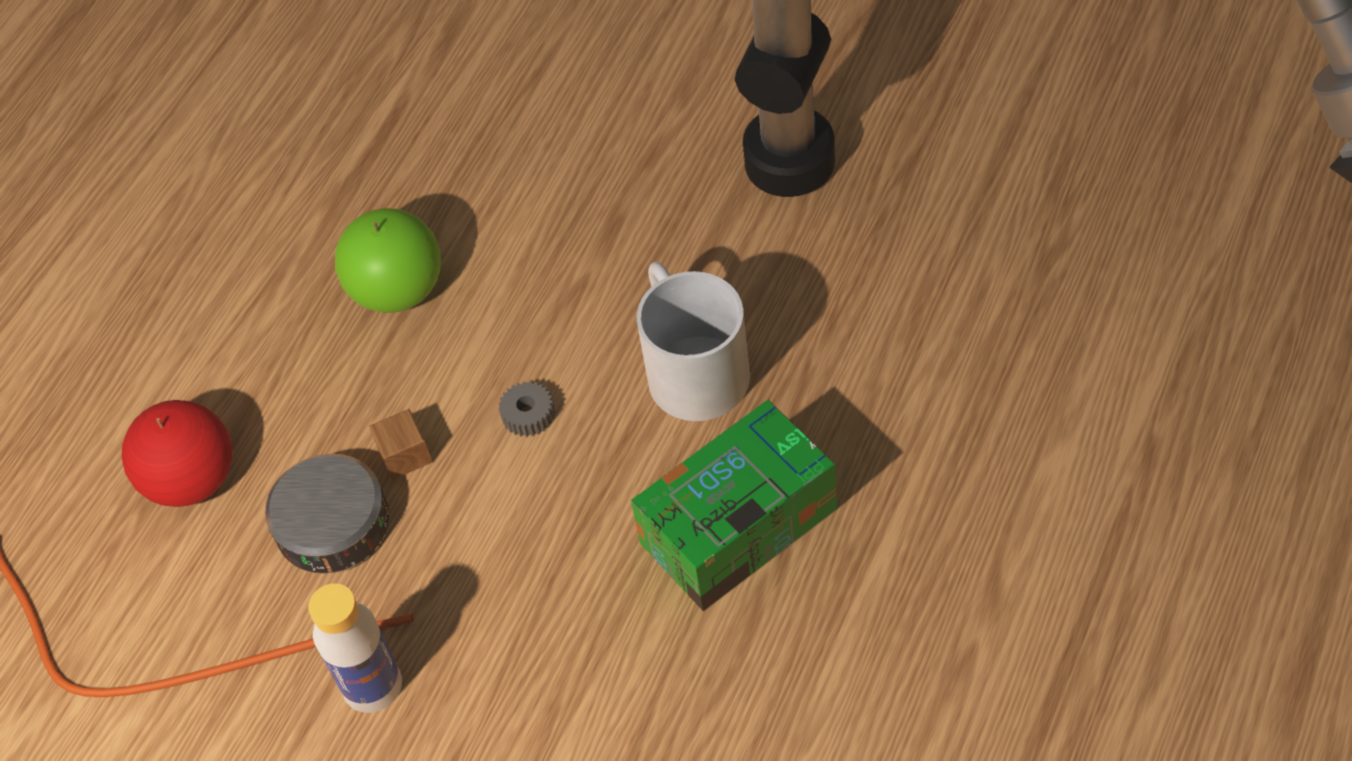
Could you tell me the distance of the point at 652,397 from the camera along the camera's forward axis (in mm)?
1506

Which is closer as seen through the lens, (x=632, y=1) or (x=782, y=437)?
(x=782, y=437)

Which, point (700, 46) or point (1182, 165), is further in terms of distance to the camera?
point (700, 46)

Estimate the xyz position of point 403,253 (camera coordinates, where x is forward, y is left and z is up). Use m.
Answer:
(1.517, 0.207, 0.096)

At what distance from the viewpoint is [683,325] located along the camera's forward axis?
1.514 m

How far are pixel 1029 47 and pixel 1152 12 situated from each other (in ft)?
0.359

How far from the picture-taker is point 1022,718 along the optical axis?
1338mm

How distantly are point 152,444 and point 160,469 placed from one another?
19 mm

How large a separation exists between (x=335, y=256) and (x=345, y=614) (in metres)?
0.356

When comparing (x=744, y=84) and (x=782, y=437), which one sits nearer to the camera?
(x=782, y=437)

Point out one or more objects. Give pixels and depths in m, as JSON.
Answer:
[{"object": "mug", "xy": [691, 329], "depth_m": 1.520}, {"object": "box", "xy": [735, 504], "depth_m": 1.374}]

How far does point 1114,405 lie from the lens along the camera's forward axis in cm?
146.6

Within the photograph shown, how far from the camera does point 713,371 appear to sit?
1.441 metres

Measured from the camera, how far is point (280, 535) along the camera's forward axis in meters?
1.427

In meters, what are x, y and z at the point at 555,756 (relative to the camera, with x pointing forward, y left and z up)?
(1.352, 0.081, -0.254)

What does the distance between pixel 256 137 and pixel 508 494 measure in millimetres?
428

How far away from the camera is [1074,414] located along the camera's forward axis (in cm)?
146.5

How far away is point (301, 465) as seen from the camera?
4.785ft
